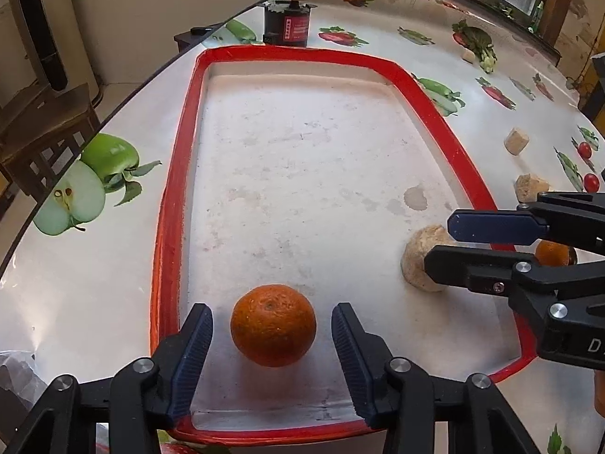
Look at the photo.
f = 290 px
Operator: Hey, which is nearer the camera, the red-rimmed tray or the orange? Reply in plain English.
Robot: The orange is nearer.
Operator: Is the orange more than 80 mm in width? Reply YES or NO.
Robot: NO
